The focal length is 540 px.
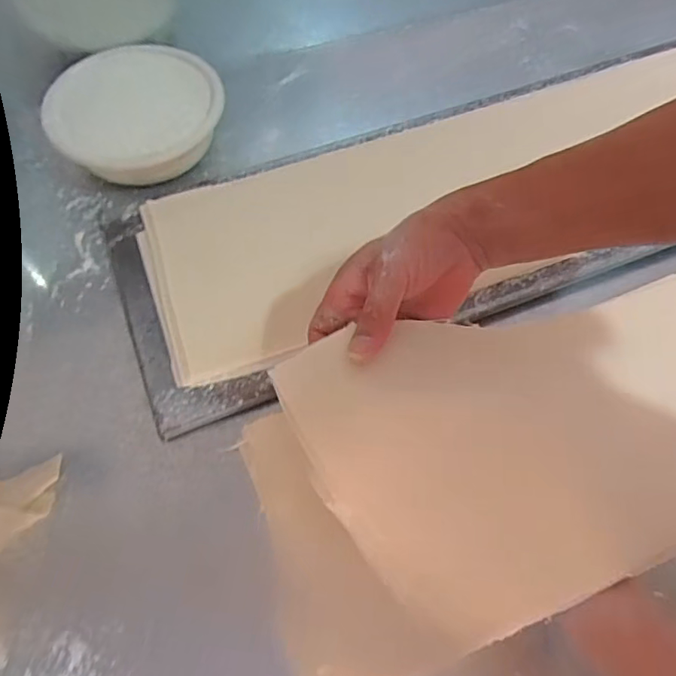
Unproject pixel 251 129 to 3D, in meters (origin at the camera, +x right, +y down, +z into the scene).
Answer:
(-0.107, -0.258, 0.670)

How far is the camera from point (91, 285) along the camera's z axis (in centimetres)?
56.2

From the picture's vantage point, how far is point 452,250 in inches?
15.41

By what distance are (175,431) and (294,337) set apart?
137 mm

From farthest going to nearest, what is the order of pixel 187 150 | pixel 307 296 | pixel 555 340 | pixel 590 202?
pixel 187 150, pixel 307 296, pixel 555 340, pixel 590 202

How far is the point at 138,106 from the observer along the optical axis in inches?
23.56

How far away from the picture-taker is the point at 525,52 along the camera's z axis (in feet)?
2.575

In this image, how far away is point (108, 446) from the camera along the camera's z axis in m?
0.487

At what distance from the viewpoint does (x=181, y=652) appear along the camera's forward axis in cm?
42.0

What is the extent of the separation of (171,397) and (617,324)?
0.433m

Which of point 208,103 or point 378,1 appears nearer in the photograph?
point 208,103

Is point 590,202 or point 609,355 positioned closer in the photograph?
point 590,202

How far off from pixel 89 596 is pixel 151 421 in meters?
0.147

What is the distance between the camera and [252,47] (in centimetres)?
109.8

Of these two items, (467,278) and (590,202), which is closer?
(590,202)

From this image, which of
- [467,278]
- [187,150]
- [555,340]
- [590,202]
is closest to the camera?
[590,202]

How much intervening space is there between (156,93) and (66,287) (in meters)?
0.240

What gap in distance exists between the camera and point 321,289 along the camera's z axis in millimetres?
538

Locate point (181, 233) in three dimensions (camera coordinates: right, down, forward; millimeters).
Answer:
(-161, -107, 556)

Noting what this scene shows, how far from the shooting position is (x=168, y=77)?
0.627 m

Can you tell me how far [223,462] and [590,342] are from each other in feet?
1.135

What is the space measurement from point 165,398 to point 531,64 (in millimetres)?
680

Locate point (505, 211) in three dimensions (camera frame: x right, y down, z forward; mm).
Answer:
(118, -89, 382)
